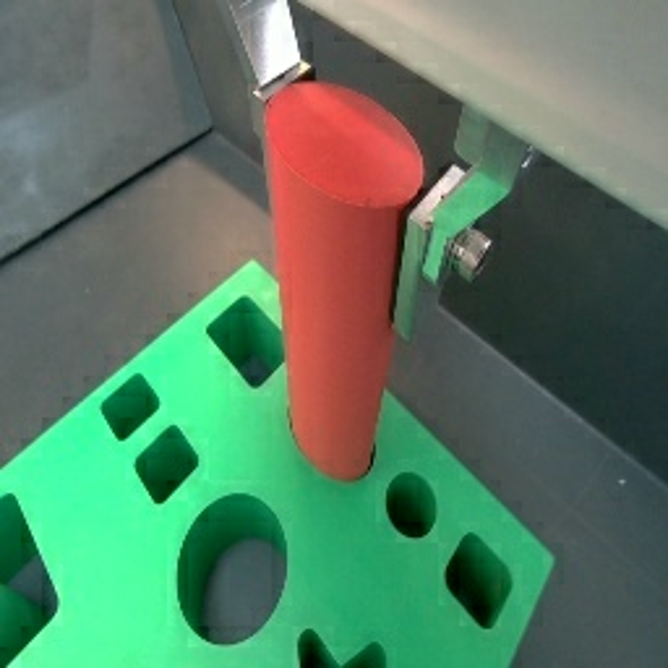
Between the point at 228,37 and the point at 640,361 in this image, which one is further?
the point at 228,37

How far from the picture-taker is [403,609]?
184 millimetres

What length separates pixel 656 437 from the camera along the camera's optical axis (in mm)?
261

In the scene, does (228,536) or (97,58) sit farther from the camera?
(97,58)

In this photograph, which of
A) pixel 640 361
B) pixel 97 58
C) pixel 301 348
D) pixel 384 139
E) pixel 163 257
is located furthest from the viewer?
pixel 97 58

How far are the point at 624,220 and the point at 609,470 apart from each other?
0.124 m

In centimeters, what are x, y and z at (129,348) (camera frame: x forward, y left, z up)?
(31.6, 15.4, -0.9)

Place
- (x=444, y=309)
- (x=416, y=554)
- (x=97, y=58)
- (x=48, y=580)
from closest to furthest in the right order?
(x=416, y=554)
(x=48, y=580)
(x=444, y=309)
(x=97, y=58)

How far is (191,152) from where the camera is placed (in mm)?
447

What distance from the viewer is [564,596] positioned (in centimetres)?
23.2

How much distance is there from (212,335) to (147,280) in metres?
0.118

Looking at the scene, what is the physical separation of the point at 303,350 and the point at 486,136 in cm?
8.2

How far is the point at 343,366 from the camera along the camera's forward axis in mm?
149

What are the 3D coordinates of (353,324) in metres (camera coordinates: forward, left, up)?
(0.135, -0.009, 0.002)

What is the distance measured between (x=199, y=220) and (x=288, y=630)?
29.8 centimetres

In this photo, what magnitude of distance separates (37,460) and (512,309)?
1.020ft

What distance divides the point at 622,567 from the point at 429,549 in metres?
0.136

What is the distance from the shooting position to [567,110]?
0.066m

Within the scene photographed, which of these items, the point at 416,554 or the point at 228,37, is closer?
the point at 416,554

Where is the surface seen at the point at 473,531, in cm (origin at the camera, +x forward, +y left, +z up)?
(20.1, -7.3, -7.4)

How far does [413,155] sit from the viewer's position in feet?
0.393

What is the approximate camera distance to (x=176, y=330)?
0.261m

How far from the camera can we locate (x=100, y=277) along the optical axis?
35.3 centimetres
